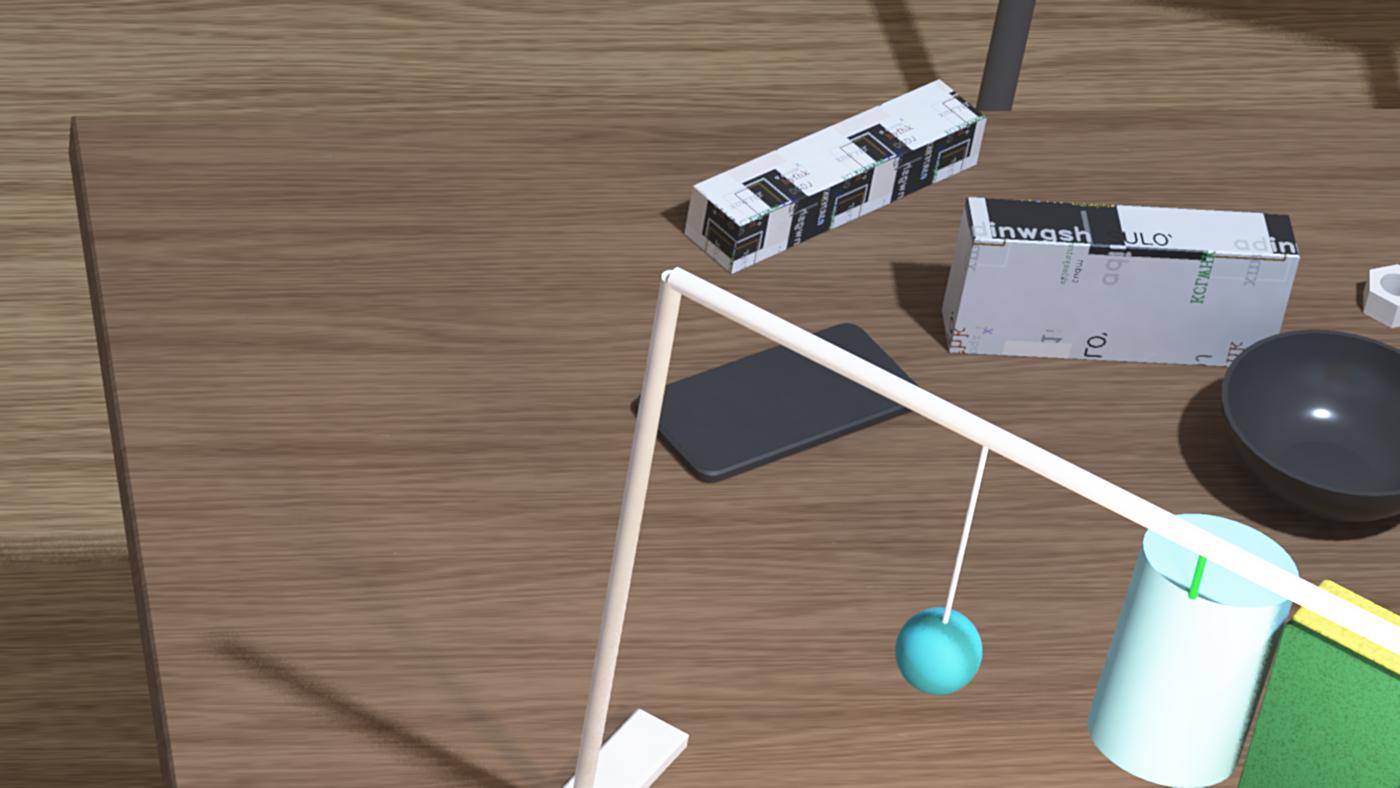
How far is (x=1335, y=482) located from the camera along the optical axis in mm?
2924

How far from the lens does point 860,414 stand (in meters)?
2.906

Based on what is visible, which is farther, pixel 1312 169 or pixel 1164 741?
pixel 1312 169

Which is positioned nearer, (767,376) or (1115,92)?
(767,376)

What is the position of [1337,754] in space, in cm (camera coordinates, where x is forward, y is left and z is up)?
(236.1, -28.0, -15.8)

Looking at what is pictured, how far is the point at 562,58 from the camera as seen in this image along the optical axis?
4.355 m

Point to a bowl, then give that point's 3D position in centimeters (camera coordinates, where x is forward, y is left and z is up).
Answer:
(1318, 422), at (295.6, -34.0, -1.6)

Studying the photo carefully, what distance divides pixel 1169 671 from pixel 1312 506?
0.504 meters

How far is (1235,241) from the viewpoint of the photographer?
9.658 ft

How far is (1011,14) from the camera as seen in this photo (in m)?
4.150

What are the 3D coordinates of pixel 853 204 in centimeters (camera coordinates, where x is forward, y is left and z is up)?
(303.4, -8.7, 10.7)

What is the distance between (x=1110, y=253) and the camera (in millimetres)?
2929

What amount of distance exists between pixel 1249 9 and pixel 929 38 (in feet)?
0.953

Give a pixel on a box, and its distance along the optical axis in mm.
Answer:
[1116, 281], 2943 mm

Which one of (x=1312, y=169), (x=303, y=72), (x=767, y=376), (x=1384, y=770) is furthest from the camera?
(x=303, y=72)

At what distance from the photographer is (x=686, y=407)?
9.483 feet

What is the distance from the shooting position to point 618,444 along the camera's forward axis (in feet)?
9.425

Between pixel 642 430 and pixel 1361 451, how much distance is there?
608 millimetres

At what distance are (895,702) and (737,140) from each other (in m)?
0.456
